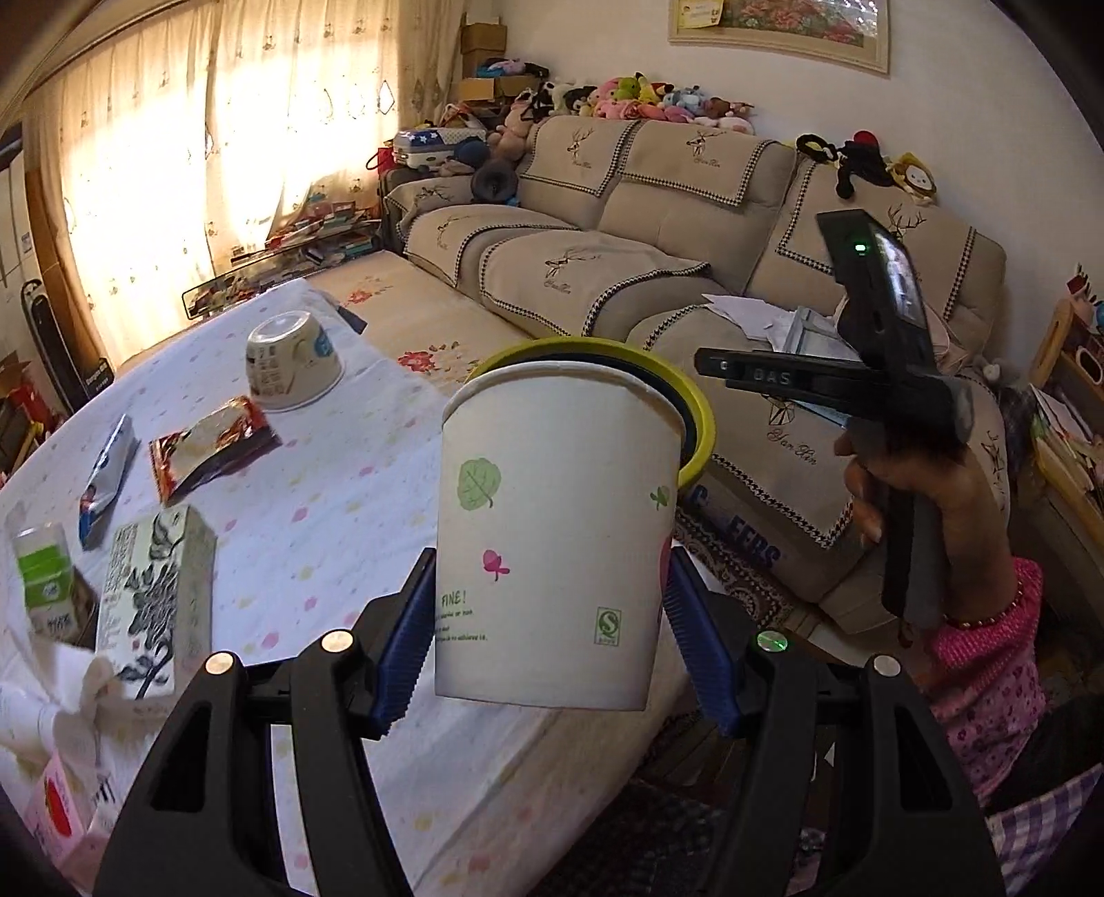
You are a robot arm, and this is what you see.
If this photo were rotated a quarter turn counterclockwise, would the red snack wrapper end up above or below the paper cup?
A: below
B: above
A
In a horizontally flipped copy of this photo, which side of the red snack wrapper would the paper cup be on: left or right?
A: left
B: right
A
If an ultrasonic sensor beside the lens pinged both, which echo would return first: the red snack wrapper or the paper cup?
A: the paper cup
B: the red snack wrapper
A
